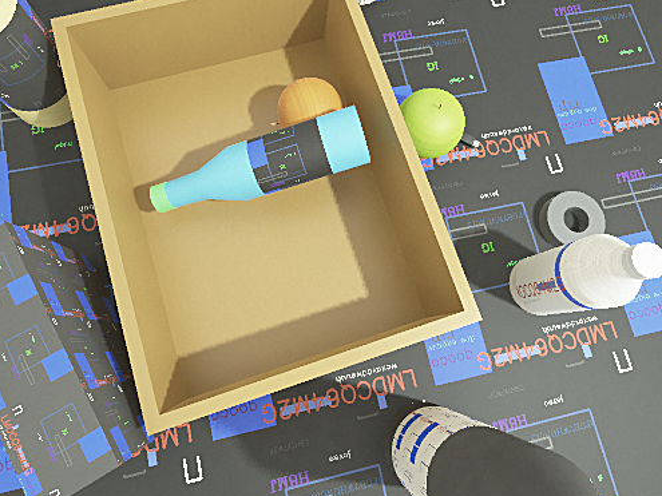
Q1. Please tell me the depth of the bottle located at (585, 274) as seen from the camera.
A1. Roughly 42.8 centimeters.

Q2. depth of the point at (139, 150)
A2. Roughly 54.2 centimeters.

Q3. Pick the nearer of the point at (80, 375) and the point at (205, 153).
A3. The point at (80, 375).

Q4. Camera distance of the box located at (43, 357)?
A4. Roughly 33.6 centimeters.

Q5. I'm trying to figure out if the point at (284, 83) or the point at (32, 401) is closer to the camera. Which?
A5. The point at (32, 401).

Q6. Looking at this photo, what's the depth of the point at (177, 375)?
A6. Roughly 47.7 centimeters.

